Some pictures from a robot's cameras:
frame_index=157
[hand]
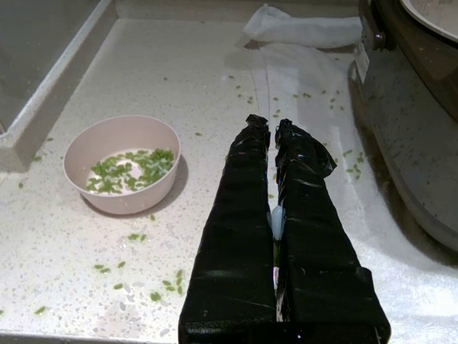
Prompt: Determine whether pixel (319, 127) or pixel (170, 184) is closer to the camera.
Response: Pixel (170, 184).

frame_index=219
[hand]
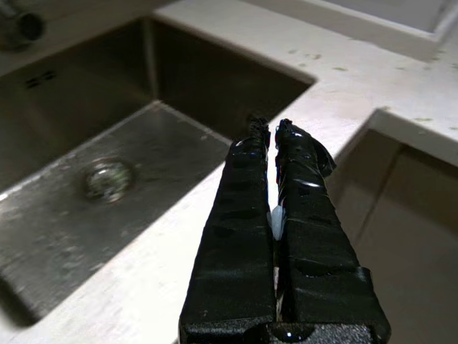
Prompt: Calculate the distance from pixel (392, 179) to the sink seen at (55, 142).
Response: Approximately 61.7 cm.

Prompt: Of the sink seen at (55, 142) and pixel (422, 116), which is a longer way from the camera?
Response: The sink seen at (55, 142).

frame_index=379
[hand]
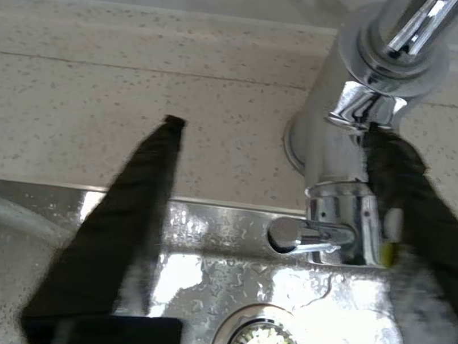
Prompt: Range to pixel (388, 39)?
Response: Approximately 12.6 cm.

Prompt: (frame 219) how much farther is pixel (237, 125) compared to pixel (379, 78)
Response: Approximately 17.3 cm.

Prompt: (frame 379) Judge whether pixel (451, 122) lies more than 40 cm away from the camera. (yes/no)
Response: No.

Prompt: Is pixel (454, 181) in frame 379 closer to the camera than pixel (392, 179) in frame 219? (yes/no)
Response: Yes.

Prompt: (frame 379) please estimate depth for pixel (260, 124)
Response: Approximately 23.6 cm.

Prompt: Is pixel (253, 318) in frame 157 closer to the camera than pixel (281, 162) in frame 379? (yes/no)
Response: Yes.

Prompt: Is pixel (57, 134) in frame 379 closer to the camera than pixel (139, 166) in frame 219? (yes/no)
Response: Yes.

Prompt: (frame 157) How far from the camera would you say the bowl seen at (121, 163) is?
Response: Approximately 43.5 cm.

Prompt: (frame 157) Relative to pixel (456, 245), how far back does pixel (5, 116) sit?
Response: Approximately 9.6 cm.

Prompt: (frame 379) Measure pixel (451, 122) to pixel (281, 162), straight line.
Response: Approximately 11.5 cm.

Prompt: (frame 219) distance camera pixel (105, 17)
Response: Approximately 72.4 cm.

